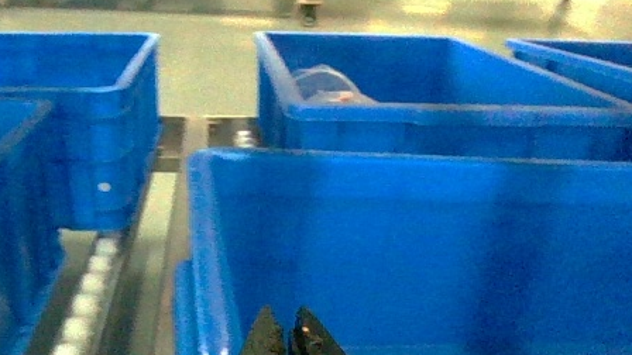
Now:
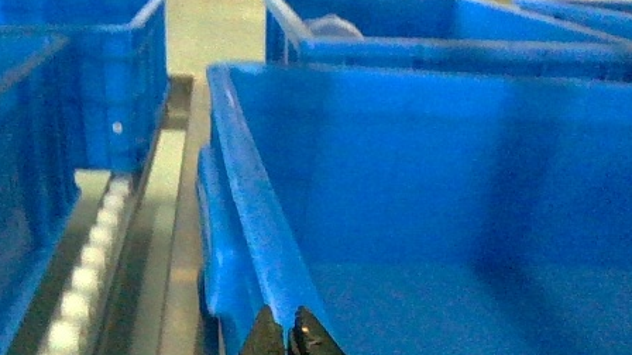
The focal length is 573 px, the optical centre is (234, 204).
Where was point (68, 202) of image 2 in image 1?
[51, 268]
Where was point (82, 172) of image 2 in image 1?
[67, 232]
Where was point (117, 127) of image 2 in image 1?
[104, 187]
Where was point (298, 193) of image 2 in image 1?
[284, 278]
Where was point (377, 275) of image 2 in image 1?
out of view
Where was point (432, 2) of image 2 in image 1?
[426, 43]
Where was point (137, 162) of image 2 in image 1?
[125, 219]
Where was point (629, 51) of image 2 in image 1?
[622, 114]
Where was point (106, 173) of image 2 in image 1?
[92, 233]
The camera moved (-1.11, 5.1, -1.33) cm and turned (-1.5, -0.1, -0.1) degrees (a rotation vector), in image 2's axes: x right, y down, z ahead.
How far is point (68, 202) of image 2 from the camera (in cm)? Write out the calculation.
Match in image 1: (51, 268)
Lens distortion: small
With the camera's turn undone = (51, 268) rotated by (1.5, 0.1, 0.1) degrees = (52, 253)
Disparity in y = 253 - 202 = 51 px
Pixels from centre = 253 - 204 = 49 px
Depth = (focal length * move down - pixels from centre * move ahead) / disparity = (573 * 5.1 - 49 * (-1.33)) / 51 = (2922.3 - (-65.17)) / 51 = 2987.47 / 51 = 58.6 cm
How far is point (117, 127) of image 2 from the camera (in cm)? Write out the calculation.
Match in image 1: (104, 187)
Lens distortion: small
With the camera's turn undone = (104, 187) rotated by (1.5, 0.1, 0.1) degrees = (105, 172)
Disparity in y = 172 - 127 = 45 px
Pixels from centre = 172 - 204 = -32 px
Depth = (focal length * move down - pixels from centre * move ahead) / disparity = (573 * 5.1 - (-32) * (-1.33)) / 45 = (2922.3 - 42.56) / 45 = 2879.74 / 45 = 64.0 cm
